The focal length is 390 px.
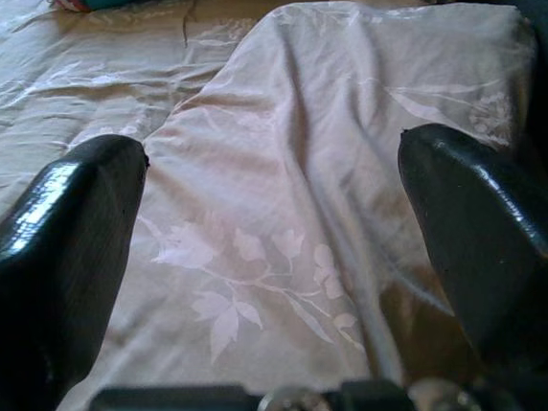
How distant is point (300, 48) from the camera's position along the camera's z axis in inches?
18.20

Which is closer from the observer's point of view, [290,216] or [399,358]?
[399,358]

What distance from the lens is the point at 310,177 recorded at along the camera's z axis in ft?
1.045

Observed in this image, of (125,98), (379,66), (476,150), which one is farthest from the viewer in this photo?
(125,98)

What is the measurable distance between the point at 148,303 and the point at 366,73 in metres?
0.308

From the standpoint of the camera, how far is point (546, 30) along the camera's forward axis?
0.415 meters

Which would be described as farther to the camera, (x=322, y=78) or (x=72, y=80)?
(x=72, y=80)

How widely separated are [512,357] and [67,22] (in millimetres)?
1018

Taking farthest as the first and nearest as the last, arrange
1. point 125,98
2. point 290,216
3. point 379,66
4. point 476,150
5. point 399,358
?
point 125,98 > point 379,66 > point 290,216 > point 399,358 > point 476,150

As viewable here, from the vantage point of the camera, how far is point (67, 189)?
63 millimetres

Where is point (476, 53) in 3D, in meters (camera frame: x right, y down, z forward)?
(0.208, -0.156, 0.389)

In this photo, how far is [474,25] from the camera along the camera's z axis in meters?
0.421

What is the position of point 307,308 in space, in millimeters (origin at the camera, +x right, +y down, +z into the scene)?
(20, 64, 240)

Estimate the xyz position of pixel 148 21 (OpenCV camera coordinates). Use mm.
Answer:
(-265, -386, 791)

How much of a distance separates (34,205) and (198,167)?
306 millimetres

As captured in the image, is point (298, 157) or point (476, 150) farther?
point (298, 157)

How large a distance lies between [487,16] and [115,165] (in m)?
0.490

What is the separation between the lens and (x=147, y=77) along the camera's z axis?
67.6 cm

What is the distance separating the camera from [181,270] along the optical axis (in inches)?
11.15

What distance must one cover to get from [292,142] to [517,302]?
30.4 cm

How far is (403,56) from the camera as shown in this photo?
16.05 inches

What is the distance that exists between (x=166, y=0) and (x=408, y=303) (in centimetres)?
84.4

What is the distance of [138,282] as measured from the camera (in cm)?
28.5
